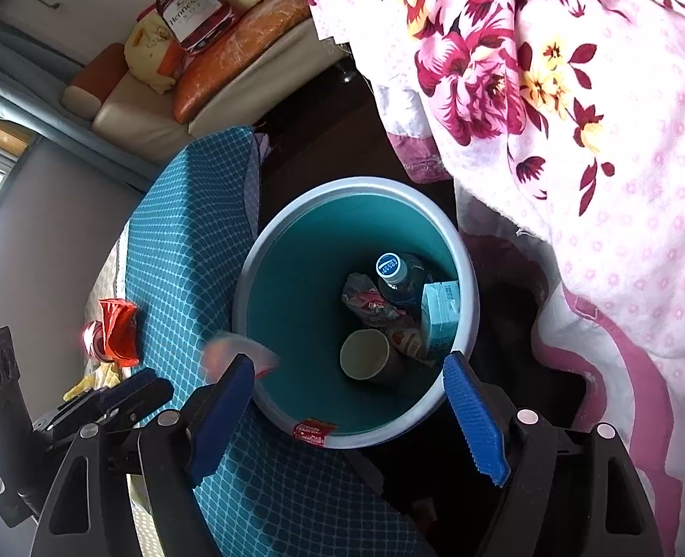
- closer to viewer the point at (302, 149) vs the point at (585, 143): The point at (585, 143)
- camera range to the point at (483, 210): 29.3 centimetres
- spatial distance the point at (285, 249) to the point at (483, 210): 22.1 centimetres
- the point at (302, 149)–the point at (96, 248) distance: 83.7 centimetres
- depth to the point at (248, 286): 30.6 centimetres
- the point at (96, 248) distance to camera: 77.0 centimetres
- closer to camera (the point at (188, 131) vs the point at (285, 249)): The point at (285, 249)
